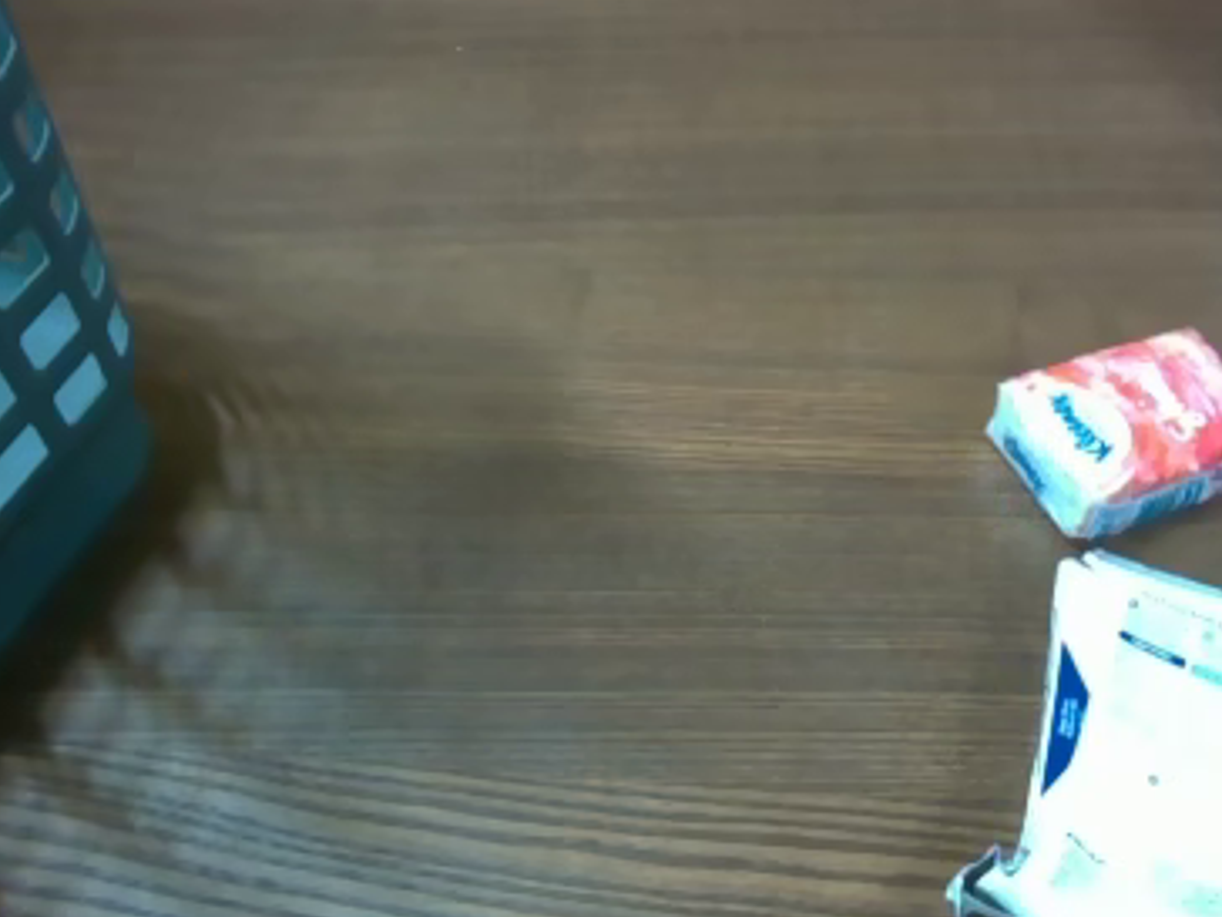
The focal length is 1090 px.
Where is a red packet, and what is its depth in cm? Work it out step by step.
Location: (1139, 434)
Opposite edges: (1109, 352), (1169, 513)
Span in pixels = √((1169 − 1109)² + (513 − 352)²) = 172 px
True span ≈ 5.4 cm
Depth = focal length × true span ÷ span in pixels = 1090 × 5.4 ÷ 172 = 34.2 cm
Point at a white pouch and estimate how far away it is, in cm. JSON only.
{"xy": [1173, 767], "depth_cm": 27.2}
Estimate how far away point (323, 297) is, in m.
0.425
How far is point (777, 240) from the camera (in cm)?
43.2
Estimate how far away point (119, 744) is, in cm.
31.2
